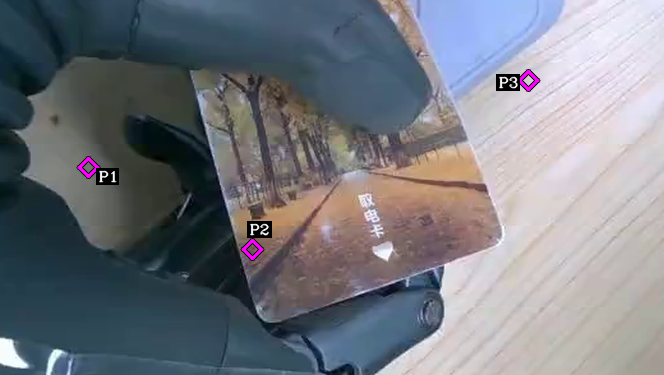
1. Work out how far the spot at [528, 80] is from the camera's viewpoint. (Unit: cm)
about 22.0 centimeters
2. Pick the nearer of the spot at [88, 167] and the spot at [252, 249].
the spot at [252, 249]
